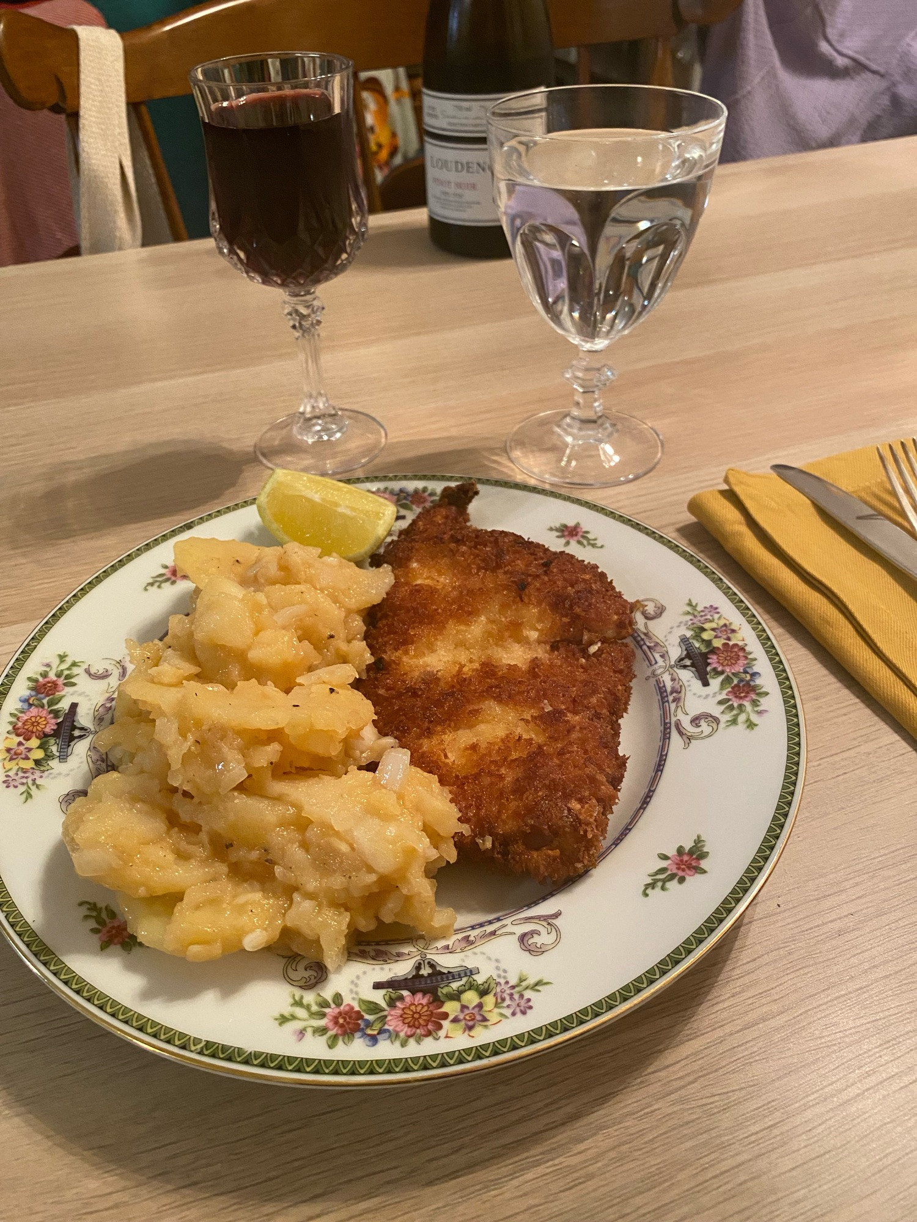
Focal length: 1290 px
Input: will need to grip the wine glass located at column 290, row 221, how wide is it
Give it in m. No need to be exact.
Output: 0.06
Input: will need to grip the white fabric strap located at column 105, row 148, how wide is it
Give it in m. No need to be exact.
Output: 0.03
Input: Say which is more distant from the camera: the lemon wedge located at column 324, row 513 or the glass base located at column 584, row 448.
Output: glass base
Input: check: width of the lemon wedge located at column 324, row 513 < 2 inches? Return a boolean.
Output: True
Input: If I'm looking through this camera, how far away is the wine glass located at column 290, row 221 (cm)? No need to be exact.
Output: 50
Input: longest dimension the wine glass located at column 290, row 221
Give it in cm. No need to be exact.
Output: 16
